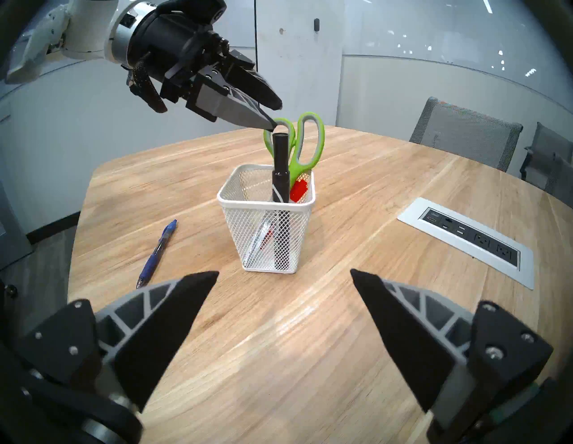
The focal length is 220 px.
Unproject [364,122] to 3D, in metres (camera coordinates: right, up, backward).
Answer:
(1.015, 1.185, -2.641)

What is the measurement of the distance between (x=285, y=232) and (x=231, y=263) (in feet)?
0.345

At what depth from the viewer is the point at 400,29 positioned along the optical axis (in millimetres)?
1876

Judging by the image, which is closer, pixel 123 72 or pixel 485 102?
pixel 123 72

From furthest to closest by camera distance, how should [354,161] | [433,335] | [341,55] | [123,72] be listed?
[341,55], [123,72], [354,161], [433,335]

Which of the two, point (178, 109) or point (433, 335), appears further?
point (178, 109)

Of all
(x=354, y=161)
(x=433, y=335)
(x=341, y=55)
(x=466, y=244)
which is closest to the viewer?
(x=433, y=335)

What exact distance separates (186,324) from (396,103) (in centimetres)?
287.6

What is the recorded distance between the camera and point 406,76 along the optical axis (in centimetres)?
207.1

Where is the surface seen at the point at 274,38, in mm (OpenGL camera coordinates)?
(-84, 1608, -1788)

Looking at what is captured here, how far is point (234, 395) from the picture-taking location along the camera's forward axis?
0.526ft

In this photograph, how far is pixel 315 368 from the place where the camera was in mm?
180

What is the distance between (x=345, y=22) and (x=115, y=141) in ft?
8.859

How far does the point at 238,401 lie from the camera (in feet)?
0.513

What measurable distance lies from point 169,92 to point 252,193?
5.78 inches

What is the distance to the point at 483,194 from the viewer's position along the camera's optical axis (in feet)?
1.510

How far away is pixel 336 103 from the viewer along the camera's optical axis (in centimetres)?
267.0

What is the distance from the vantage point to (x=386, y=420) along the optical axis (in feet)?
0.458

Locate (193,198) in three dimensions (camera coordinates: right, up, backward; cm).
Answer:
(-18.0, 3.6, -42.9)

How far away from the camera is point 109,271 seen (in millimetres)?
266

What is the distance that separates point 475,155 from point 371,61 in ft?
7.058

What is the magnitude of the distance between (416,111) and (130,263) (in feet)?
9.067

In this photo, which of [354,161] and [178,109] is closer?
[354,161]
